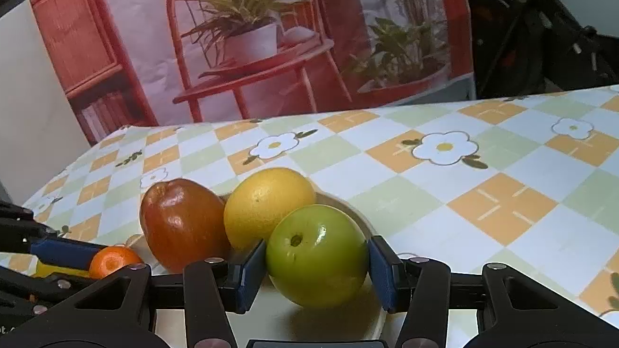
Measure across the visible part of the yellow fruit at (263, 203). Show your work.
Actual size ≈ 5.5 cm
Edges: (226, 233), (301, 174)
Size in pixels = √((301 − 226)² + (233 − 174)²) = 95 px
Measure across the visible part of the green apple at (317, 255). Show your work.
Actual size ≈ 4.1 cm
Edges: (317, 204), (317, 308)
Size in pixels = 308 − 204 = 104 px
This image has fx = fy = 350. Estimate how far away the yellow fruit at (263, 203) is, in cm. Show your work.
Depth = focal length × actual size / size in pixels = 350 × 5.5 / 95 = 20.3 cm
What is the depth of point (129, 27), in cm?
73.9
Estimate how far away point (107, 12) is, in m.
0.70
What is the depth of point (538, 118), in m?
0.28
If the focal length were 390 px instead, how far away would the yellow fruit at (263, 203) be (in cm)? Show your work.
Depth = focal length × actual size / size in pixels = 390 × 5.5 / 95 = 22.6 cm
